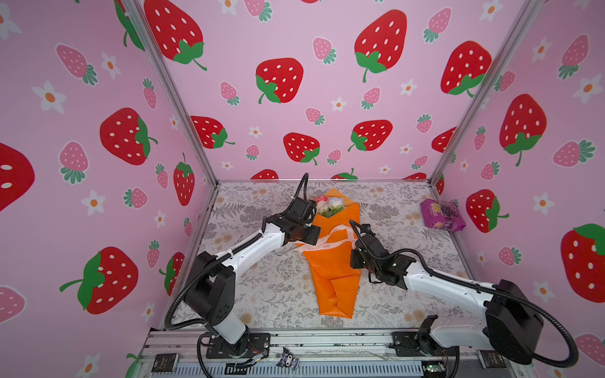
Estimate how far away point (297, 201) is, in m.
0.693
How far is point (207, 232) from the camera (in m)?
1.035
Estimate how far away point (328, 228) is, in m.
0.998
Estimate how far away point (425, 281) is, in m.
0.539
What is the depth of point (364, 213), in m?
1.109
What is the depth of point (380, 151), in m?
1.137
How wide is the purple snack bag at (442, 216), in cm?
16.8
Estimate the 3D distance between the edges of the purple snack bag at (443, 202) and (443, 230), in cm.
13.1
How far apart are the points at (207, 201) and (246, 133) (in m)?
0.435
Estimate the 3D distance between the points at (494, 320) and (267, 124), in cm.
99.0
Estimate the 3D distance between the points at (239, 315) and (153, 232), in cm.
41.6
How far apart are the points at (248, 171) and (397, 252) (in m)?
0.869
